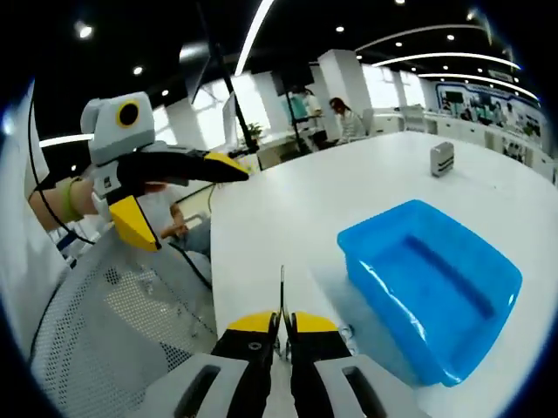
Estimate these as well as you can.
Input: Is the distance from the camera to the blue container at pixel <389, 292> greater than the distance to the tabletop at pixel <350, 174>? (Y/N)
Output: N
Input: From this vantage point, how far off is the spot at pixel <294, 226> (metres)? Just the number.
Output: 0.302
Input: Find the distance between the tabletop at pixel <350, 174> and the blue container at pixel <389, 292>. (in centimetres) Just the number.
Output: 38.4
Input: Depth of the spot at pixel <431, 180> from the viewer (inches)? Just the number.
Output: 11.7
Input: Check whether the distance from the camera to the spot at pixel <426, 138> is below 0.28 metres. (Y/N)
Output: N
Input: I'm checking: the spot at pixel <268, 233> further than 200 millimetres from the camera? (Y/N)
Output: Y
